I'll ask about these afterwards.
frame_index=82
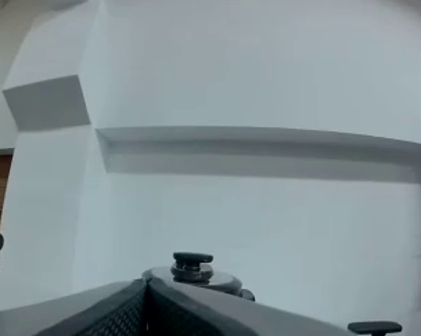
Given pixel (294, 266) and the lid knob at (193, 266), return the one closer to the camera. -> The lid knob at (193, 266), by the look of it.
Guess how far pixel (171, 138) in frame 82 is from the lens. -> Maybe 873mm.
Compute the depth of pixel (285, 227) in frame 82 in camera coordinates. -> Approximately 858mm.
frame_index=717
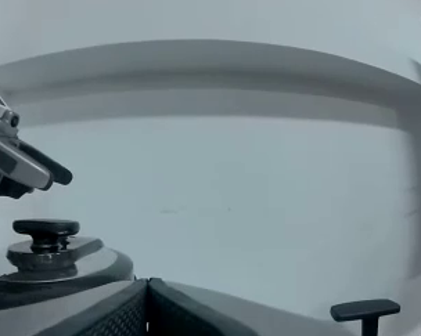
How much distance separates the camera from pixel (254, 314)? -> 73mm, roughly.
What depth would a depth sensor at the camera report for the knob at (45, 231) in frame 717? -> Estimated at 196mm.
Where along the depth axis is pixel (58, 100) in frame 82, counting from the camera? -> About 640mm from the camera.
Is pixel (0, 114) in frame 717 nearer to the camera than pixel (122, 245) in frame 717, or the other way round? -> Pixel (0, 114) in frame 717, by the look of it.
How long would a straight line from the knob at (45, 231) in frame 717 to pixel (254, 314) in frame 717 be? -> Around 252mm.
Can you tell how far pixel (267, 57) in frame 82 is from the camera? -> Roughly 893mm from the viewpoint.
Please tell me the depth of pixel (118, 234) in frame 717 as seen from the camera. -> Close to 531mm.
